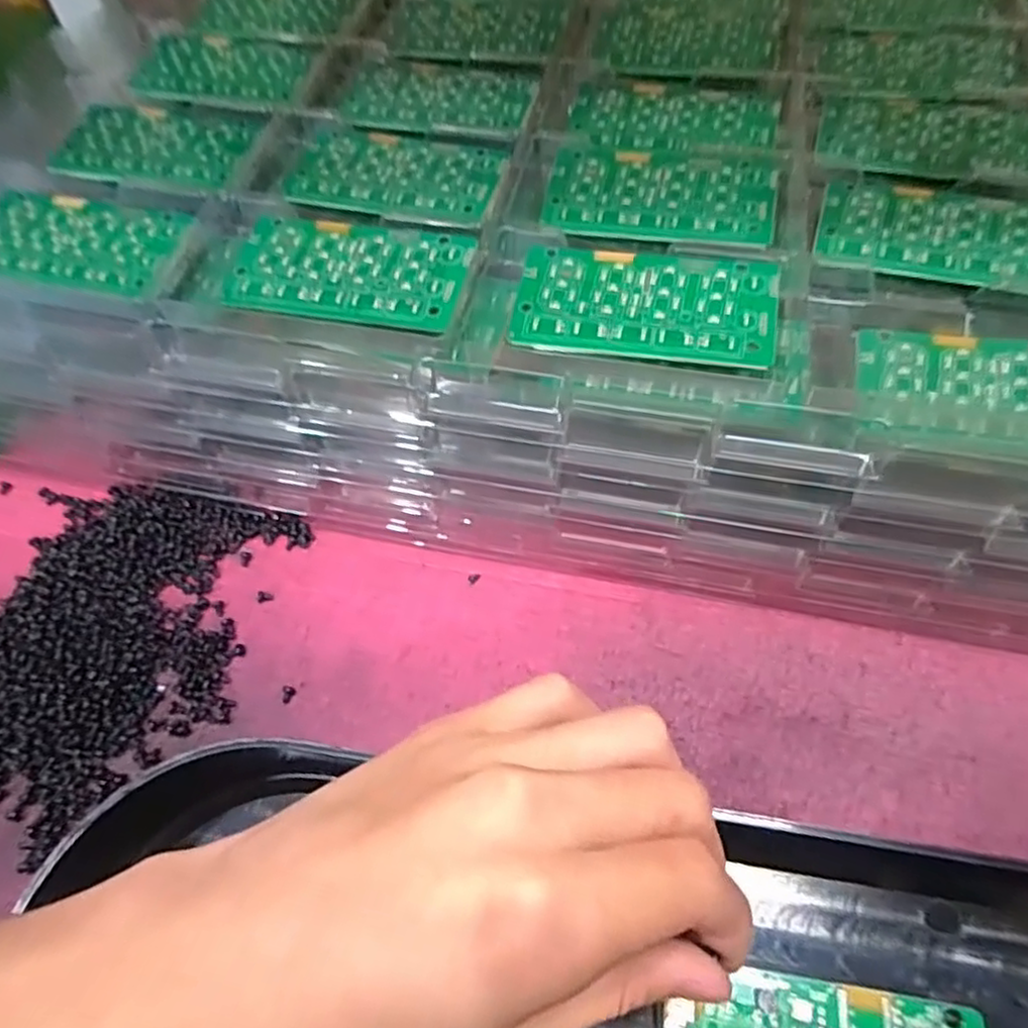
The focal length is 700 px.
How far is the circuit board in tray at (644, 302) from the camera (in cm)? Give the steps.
Endpoints: (514, 297), (779, 317)
Actual size: about 9.8 cm
Size in pixels = sqrt((779 - 514)^2 + (317 - 297)^2) = 266 px
Depth = focal length * actual size / size in pixels = 700 * 9.8 / 266 = 25.8 cm
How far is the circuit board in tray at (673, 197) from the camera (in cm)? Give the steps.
Endpoints: (545, 188), (777, 204)
Actual size: about 9.7 cm
Size in pixels = sqrt((777 - 545)^2 + (204 - 188)^2) = 233 px
Depth = focal length * actual size / size in pixels = 700 * 9.7 / 233 = 29.1 cm
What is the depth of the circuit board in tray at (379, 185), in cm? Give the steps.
Endpoints: (295, 163), (494, 192)
Actual size: about 8.8 cm
Size in pixels = sqrt((494 - 295)^2 + (192 - 163)^2) = 201 px
Depth = focal length * actual size / size in pixels = 700 * 8.8 / 201 = 30.6 cm
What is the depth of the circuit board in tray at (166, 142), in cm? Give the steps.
Endpoints: (66, 137), (246, 152)
Actual size: about 8.2 cm
Size in pixels = sqrt((246 - 66)^2 + (152 - 137)^2) = 181 px
Depth = focal length * actual size / size in pixels = 700 * 8.2 / 181 = 31.7 cm
